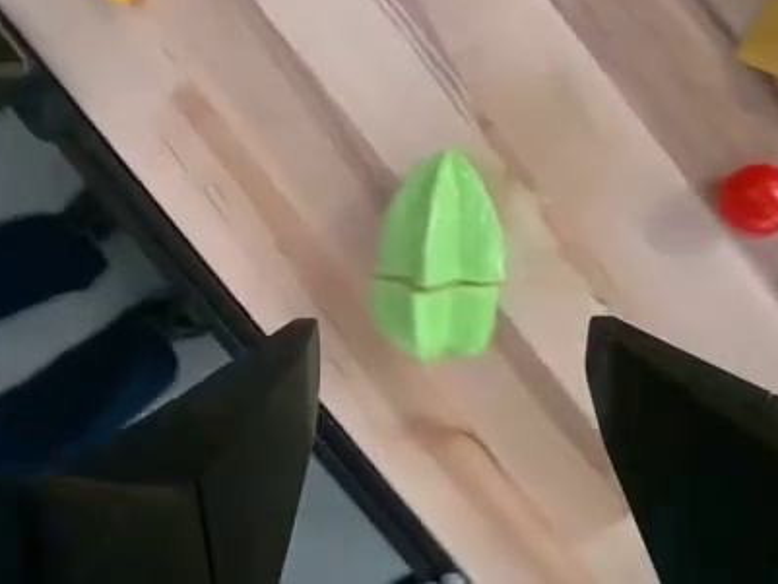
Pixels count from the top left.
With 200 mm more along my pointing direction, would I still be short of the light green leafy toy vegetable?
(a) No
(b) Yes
a
